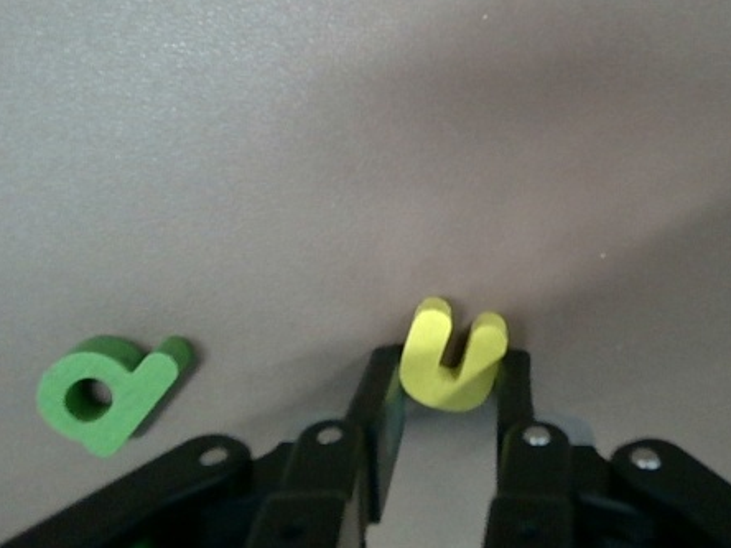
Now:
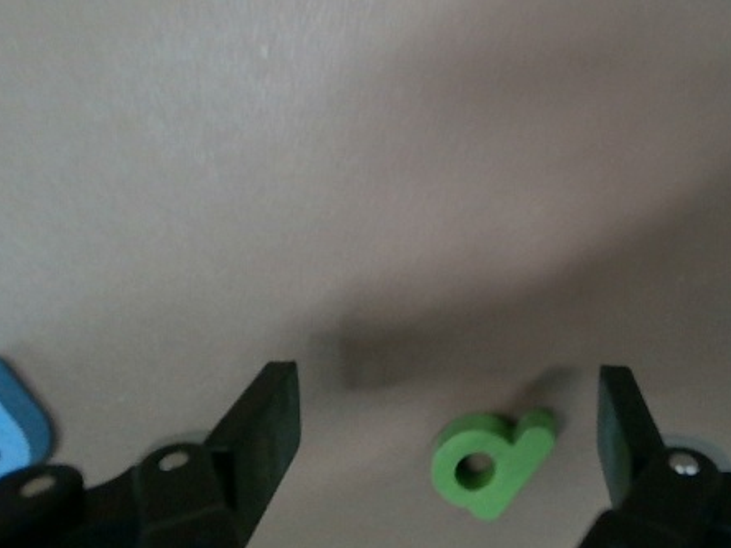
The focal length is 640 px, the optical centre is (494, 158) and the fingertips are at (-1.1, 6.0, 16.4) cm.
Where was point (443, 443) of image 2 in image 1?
[52, 365]
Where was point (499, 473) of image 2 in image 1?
[116, 403]
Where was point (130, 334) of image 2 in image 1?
out of view
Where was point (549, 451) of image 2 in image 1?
[173, 382]
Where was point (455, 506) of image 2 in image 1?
[67, 438]
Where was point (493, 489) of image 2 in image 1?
[109, 421]
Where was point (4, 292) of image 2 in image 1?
out of view
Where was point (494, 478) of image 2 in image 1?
[111, 408]
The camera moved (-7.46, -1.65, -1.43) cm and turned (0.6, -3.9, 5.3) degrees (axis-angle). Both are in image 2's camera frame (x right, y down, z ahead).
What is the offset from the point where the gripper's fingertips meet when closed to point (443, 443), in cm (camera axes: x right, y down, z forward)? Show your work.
Same point in image 1: (52, 365)
Lens distortion: small
Corrected for the turn = (52, 365) rotated by (-0.6, 3.9, -5.3) degrees = (132, 400)
Parallax in x = 132 - 443 = -311 px
Pixels from centre = 132 - 494 = -362 px
Depth = (focal length * move right - pixels from centre * move ahead) / parallax = (640 * (-7.46) - (-362) * (-1.43)) / (-311) = (-4774.4 - 517.66) / (-311) = -5292.06 / (-311) = 17.0 cm
Right of the camera = (x - centre x) * depth / focal length = (443 - 494) * 17.0 / 640 = -1.4 cm
Down from the camera = (y - centre y) * depth / focal length = (443 - 158) * 17.0 / 640 = 7.6 cm
Offset = (right, down, depth) - fingertips = (-1.4, 7.6, 17.0) - (-1.1, 6.0, 16.4) = (-0.3, 1.6, 0.6) cm
If I closed now, would that point be between the fingertips? maybe
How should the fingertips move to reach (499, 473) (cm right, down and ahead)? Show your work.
Same point in image 1: (116, 403)
Lens distortion: small
Corrected for the turn = (116, 403) rotated by (-0.6, 3.9, -5.3) degrees = (194, 433)
Parallax in x = 194 - 499 = -305 px
Pixels from centre = 194 - 494 = -300 px
Depth = (focal length * move right - pixels from centre * move ahead) / parallax = (640 * (-7.46) - (-300) * (-1.43)) / (-305) = (-4774.4 - 429) / (-305) = -5203.4 / (-305) = 17.1 cm
Right of the camera = (x - centre x) * depth / focal length = (499 - 494) * 17.1 / 640 = 0.1 cm
Down from the camera = (y - centre y) * depth / focal length = (473 - 158) * 17.1 / 640 = 8.4 cm
Offset = (right, down, depth) - fingertips = (0.1, 8.4, 17.1) - (-1.1, 6.0, 16.4) = (1.2, 2.4, 0.7) cm
If I closed now, would that point be between the fingertips? no
